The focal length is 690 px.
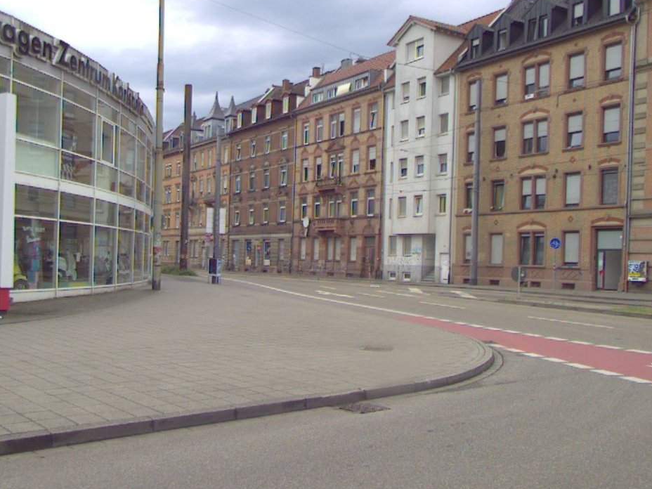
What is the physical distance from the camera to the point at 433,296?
1025 inches

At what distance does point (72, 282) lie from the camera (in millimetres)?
20311

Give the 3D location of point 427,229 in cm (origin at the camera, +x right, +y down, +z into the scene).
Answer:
(733, -105, 5303)

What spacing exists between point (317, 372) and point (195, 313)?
7392 mm

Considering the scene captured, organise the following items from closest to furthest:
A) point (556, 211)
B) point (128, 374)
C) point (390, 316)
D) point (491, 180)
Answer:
1. point (128, 374)
2. point (390, 316)
3. point (556, 211)
4. point (491, 180)

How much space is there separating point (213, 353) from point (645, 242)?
34.4m

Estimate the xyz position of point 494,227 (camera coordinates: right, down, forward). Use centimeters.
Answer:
(1070, -100, 4706)

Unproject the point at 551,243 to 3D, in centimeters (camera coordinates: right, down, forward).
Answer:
(1307, -4, 4353)

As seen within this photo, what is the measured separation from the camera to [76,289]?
2042cm

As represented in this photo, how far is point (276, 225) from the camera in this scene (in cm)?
6810

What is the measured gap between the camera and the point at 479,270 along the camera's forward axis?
47699 mm

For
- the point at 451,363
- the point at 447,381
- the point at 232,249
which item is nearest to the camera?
the point at 447,381

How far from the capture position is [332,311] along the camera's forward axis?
1791cm

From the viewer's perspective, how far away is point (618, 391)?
8.96 metres

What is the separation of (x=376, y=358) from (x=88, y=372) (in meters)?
4.43

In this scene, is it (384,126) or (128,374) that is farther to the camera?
(384,126)

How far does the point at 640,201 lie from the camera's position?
3940 centimetres

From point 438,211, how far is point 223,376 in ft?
144

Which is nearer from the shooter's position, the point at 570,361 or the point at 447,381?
the point at 447,381

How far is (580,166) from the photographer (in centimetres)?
4218

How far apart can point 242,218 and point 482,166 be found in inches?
1256

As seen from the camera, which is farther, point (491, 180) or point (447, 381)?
point (491, 180)

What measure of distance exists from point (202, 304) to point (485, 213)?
3259cm
